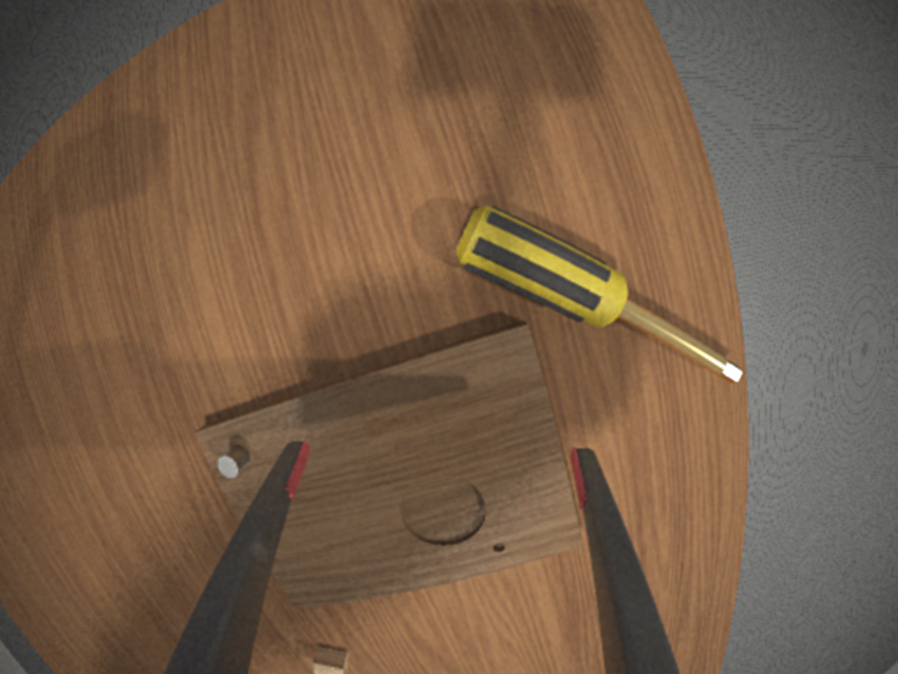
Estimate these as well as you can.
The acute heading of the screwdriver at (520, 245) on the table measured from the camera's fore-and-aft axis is 69 degrees.
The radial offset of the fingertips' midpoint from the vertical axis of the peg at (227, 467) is 9 cm.
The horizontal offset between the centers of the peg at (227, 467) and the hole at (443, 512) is 9 cm.
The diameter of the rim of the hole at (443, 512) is 4 cm.
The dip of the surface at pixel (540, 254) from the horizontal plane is 7 degrees.
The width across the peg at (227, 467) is 1 cm.
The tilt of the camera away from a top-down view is 8 degrees.
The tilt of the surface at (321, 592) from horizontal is 0 degrees.
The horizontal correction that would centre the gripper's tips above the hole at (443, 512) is 4 cm.
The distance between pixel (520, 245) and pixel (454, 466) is 8 cm.
